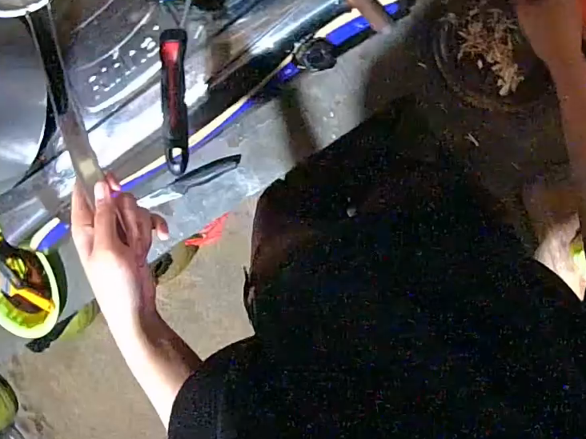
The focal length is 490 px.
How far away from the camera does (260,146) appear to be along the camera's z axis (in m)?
0.71

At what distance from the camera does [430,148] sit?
2.218 feet

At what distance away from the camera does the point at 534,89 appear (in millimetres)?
616

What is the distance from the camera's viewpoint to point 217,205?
749 mm

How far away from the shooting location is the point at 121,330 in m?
0.36
